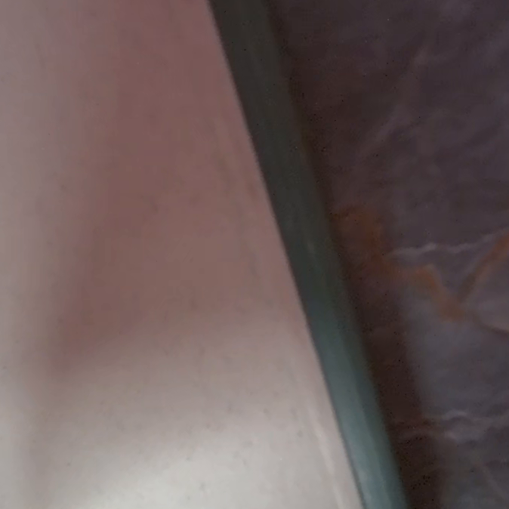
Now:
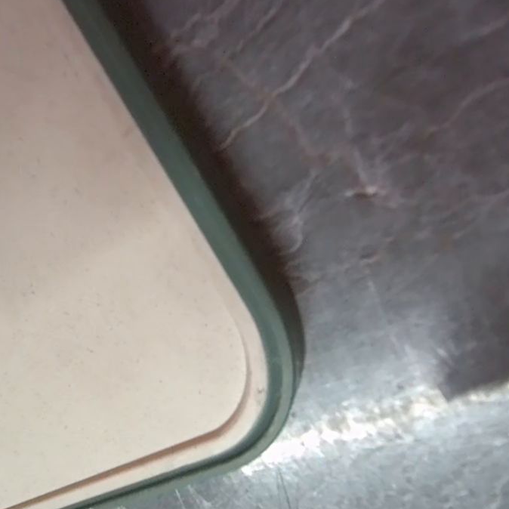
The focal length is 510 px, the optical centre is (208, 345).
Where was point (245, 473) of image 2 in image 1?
out of view
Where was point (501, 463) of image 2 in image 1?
out of view
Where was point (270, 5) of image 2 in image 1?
out of view
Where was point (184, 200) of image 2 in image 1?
out of view
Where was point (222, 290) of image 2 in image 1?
out of view
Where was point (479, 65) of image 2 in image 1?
out of view
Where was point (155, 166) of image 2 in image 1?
out of view
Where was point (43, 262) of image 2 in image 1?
out of view
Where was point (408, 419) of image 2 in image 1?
out of view
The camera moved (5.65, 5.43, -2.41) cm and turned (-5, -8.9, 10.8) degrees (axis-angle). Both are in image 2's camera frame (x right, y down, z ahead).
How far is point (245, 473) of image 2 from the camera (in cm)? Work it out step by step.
In image 1: out of view, so can't triangulate
Depth by eye ≈ 15.2 cm
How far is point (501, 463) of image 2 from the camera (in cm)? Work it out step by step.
In image 1: out of view, so can't triangulate
Depth by eye ≈ 12.1 cm
